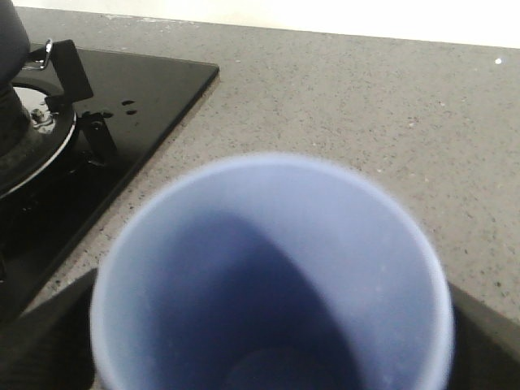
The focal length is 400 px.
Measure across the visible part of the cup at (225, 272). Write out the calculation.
Actual size ~ 8.0 cm
Edge pixels: (98, 272), (443, 272)
Size in the image = 443 - 98 = 345 px
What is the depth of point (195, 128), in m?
0.33
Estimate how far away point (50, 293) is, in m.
0.22
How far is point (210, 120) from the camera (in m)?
0.33
